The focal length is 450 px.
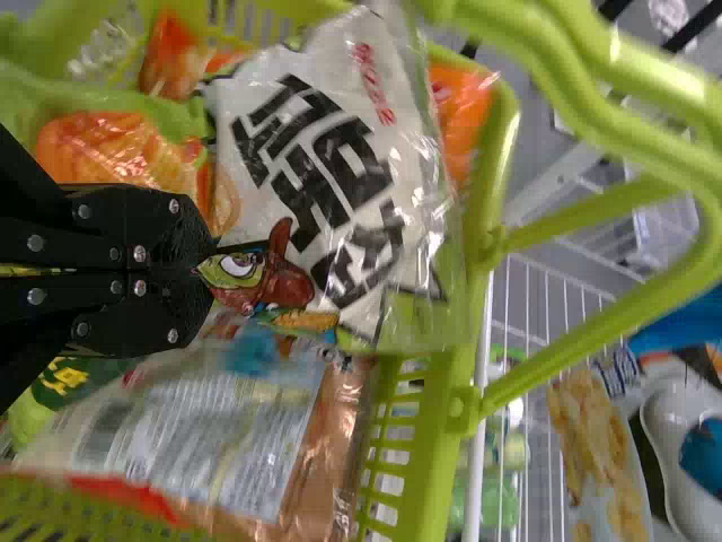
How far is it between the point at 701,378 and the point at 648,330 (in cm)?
6.7

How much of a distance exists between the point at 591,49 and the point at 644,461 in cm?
31.9

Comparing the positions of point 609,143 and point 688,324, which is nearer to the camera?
point 609,143

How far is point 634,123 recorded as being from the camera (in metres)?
0.099

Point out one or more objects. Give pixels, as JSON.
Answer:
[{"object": "white snack bag", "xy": [322, 169]}, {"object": "orange bag", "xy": [114, 148]}, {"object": "silvery clear bag", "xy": [182, 429]}]

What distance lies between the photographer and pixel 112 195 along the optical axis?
4.66 inches

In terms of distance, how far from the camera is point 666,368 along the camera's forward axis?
1.066 ft

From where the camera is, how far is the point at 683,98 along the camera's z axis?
10.4cm

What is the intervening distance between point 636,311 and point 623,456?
0.219 meters

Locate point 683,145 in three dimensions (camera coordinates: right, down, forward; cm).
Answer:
(7.4, -2.9, 10.3)

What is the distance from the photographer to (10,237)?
0.094 metres

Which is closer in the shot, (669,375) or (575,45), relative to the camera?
(575,45)

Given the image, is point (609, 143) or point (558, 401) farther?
point (558, 401)

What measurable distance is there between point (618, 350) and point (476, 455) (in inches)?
5.90

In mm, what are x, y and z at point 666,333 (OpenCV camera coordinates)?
(237, 52, 348)

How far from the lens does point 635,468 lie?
314 millimetres

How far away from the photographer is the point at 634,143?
100mm

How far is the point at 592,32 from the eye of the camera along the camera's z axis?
0.095m
